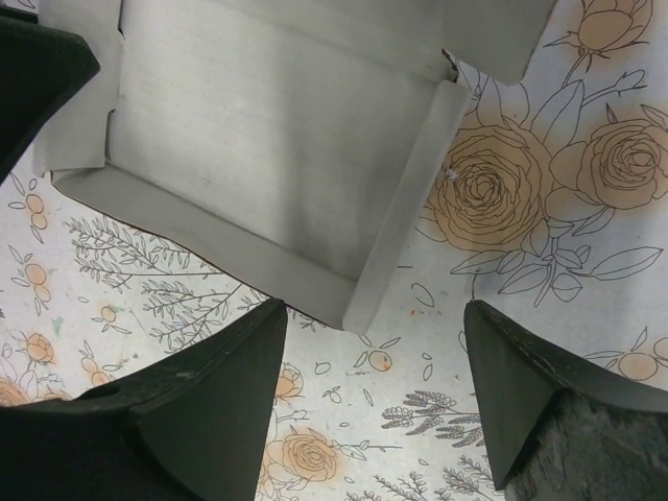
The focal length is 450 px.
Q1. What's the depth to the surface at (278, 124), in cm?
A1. Approx. 15.8 cm.

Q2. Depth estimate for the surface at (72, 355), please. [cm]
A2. Approx. 23.9 cm.

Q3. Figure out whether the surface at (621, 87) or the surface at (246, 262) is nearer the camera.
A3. The surface at (621, 87).

